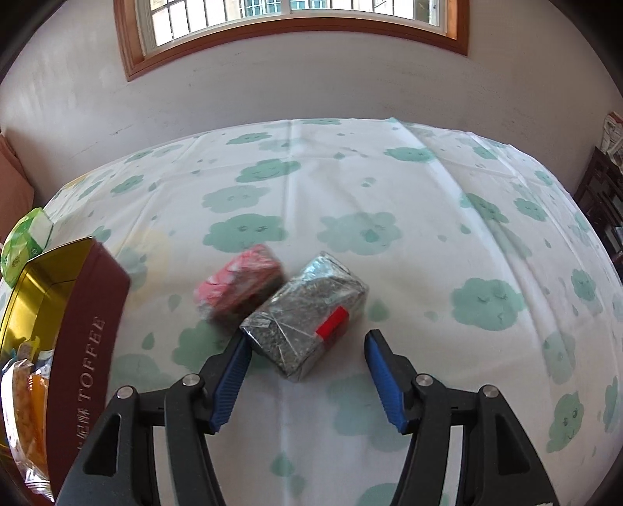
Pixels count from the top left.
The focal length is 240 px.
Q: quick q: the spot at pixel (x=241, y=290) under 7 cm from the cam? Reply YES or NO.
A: NO
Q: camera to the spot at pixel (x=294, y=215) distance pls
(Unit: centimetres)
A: 19.2 cm, roughly.
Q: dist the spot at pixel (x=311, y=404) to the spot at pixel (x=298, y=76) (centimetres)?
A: Close to 104.8 cm.
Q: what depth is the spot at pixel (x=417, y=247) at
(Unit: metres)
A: Estimated at 0.165 m.
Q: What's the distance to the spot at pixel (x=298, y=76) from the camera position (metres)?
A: Around 0.731 m.
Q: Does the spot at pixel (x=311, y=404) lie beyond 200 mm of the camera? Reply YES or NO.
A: NO
